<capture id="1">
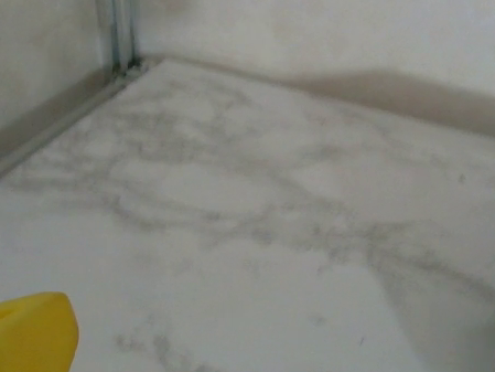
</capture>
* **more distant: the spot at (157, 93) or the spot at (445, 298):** the spot at (157, 93)
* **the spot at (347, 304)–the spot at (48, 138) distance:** 287 mm
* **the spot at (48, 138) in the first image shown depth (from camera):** 385 mm
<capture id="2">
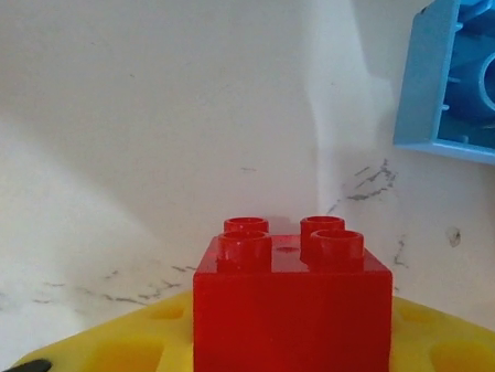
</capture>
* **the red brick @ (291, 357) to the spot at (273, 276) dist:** 12 mm
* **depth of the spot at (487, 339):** 68 mm
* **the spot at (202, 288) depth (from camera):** 65 mm
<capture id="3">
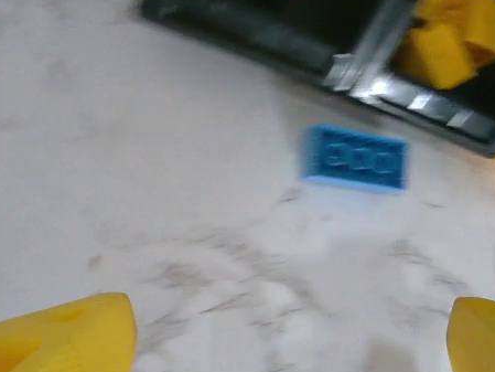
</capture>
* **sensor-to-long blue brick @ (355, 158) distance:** 259 mm
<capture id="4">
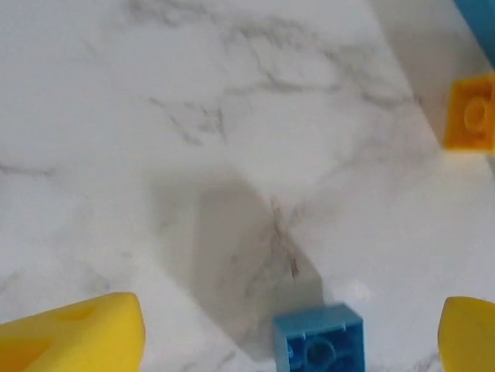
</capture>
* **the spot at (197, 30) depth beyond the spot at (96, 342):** 84 mm
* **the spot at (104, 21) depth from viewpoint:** 155 mm
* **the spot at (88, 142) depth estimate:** 158 mm
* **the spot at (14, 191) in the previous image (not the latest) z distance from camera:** 225 mm
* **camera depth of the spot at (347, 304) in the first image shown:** 256 mm
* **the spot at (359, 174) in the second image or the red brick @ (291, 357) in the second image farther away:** the spot at (359, 174) in the second image
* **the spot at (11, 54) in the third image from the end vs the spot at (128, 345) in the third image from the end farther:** the spot at (11, 54) in the third image from the end
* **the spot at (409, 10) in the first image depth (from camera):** 397 mm
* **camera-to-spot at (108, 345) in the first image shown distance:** 228 mm
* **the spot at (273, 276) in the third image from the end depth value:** 64 mm
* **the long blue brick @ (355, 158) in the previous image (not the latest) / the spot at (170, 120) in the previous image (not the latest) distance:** 112 mm
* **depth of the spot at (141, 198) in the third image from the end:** 101 mm
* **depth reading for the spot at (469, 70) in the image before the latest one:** 269 mm
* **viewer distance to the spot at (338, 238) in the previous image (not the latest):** 269 mm
